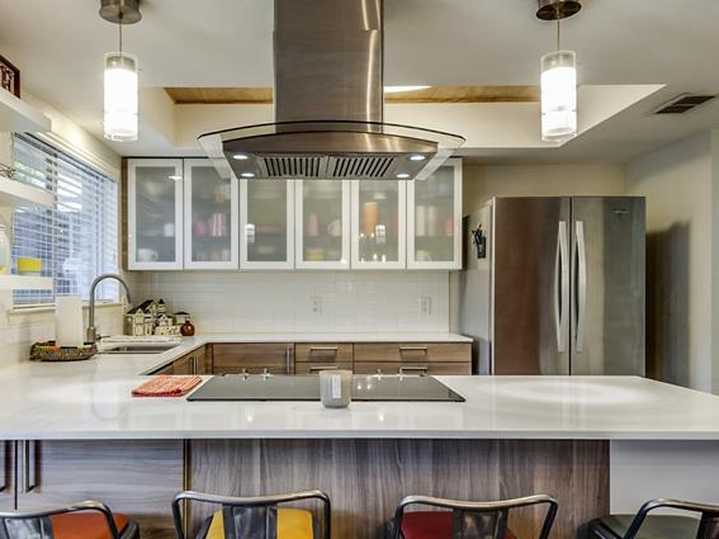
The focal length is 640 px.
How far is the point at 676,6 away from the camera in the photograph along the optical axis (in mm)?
2097

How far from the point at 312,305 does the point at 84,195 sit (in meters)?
1.71

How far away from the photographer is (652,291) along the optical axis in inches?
168

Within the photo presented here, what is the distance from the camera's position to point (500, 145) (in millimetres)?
4108

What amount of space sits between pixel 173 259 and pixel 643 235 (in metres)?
2.98

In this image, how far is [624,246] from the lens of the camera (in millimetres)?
3750

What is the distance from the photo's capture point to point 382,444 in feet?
5.81

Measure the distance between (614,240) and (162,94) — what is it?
2.76m

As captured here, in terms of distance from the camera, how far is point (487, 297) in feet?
12.6

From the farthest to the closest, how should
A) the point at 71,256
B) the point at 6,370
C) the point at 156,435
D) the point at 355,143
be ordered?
the point at 71,256
the point at 6,370
the point at 355,143
the point at 156,435

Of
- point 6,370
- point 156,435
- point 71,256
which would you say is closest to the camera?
point 156,435

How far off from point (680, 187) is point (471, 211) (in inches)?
56.2

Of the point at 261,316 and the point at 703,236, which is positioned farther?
the point at 261,316

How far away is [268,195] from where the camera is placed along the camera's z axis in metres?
4.35

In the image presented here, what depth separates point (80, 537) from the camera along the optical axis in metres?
1.48

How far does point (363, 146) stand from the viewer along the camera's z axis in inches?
76.5

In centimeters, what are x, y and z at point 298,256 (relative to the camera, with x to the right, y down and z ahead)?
(-42, -8, 435)

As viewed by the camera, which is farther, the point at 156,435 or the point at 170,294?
the point at 170,294

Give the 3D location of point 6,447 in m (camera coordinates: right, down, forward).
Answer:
(-0.96, 0.49, 1.70)

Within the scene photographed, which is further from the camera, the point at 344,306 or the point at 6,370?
the point at 344,306

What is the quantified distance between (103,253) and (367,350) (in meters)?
1.78

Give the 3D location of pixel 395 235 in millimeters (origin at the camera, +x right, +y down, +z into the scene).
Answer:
(240, -229, 4360)

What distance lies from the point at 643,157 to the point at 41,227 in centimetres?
382
